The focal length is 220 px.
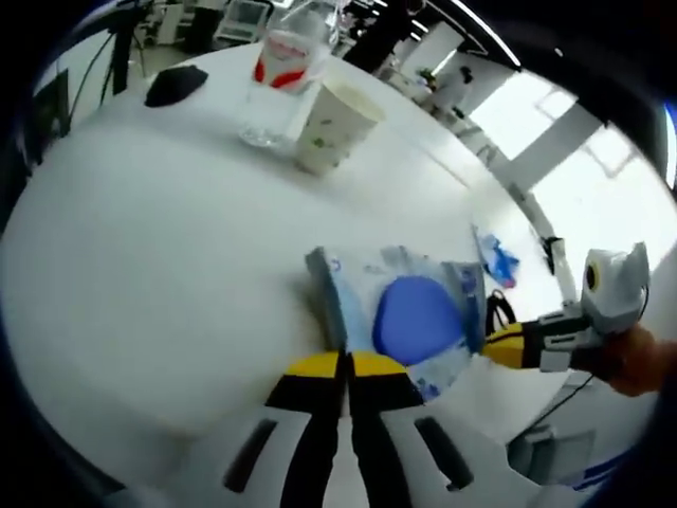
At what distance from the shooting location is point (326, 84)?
0.152 meters

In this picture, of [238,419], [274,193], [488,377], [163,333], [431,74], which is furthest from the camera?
[431,74]

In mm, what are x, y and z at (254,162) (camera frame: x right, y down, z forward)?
(-82, -83, 180)

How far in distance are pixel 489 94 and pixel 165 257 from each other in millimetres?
5324

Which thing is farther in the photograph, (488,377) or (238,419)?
(488,377)

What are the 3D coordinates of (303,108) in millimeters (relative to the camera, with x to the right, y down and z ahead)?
(-62, -213, 276)

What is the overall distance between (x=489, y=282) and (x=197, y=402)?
0.399 metres

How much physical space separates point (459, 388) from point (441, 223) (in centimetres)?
22.6

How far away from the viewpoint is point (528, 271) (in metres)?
0.546

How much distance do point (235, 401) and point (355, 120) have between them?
20.8cm

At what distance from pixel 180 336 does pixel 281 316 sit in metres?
0.065

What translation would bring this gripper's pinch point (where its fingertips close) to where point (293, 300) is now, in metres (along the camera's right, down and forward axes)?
(-0.031, -0.020, 0.018)

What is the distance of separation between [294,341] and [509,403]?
0.328 m

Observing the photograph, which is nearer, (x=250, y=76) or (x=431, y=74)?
(x=250, y=76)

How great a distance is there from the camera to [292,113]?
0.581 feet

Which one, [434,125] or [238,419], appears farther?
[434,125]

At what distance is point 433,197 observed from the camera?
1.113 ft

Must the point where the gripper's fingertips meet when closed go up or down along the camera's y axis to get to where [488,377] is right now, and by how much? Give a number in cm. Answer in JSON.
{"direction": "down", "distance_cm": 10.3}

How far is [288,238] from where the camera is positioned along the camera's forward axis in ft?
0.533

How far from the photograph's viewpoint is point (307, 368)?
0.093 meters

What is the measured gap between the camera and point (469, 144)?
2.707 meters

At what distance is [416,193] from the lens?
31.1cm

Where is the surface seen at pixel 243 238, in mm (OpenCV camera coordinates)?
(-70, -10, 144)

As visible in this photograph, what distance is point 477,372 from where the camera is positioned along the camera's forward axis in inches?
7.89

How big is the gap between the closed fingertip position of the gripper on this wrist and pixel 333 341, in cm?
1.1

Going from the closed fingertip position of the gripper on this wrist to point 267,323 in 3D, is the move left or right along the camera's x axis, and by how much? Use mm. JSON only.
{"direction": "left", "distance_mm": 45}

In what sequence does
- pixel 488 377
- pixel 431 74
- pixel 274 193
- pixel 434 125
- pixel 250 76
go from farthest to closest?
pixel 431 74, pixel 434 125, pixel 250 76, pixel 488 377, pixel 274 193
